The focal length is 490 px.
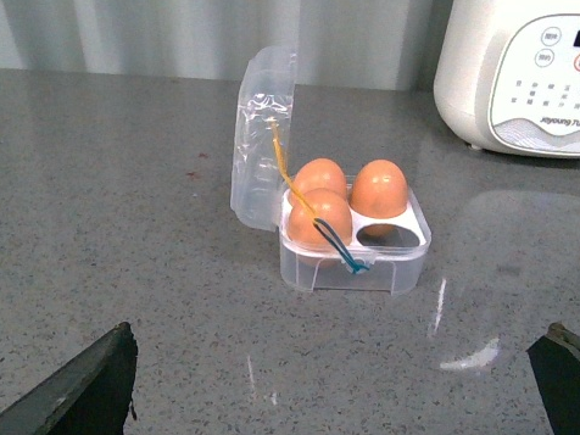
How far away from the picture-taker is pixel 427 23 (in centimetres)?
71.9

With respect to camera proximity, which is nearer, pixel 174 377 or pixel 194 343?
pixel 174 377

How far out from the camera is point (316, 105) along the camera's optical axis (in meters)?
0.683

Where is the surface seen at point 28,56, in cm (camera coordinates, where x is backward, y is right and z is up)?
(-76.1, -40.6, 25.0)

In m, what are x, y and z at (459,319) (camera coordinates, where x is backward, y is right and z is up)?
(-0.310, 0.110, -0.066)

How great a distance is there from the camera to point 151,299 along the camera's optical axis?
12.30 inches

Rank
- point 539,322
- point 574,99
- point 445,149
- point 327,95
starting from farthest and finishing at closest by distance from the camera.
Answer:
point 327,95
point 445,149
point 574,99
point 539,322

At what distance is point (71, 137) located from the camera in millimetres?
539

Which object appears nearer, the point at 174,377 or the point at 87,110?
the point at 174,377

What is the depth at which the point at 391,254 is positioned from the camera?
0.309 metres

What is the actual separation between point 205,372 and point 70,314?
0.321 ft

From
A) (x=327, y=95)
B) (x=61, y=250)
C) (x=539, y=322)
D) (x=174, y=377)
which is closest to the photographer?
(x=174, y=377)

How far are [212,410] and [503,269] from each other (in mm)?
239

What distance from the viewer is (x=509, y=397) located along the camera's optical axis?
25.7 centimetres

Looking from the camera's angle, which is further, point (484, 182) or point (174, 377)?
point (484, 182)

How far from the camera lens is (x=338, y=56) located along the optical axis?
2.454 ft

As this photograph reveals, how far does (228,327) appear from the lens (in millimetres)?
293

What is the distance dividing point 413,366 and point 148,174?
309 mm

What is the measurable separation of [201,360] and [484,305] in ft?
0.621

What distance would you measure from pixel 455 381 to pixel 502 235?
0.592 ft

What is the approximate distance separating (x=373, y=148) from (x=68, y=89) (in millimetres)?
440

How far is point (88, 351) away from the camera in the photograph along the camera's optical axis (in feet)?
0.285

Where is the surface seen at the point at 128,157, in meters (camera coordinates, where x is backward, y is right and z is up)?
(-0.498, -0.165, 0.061)
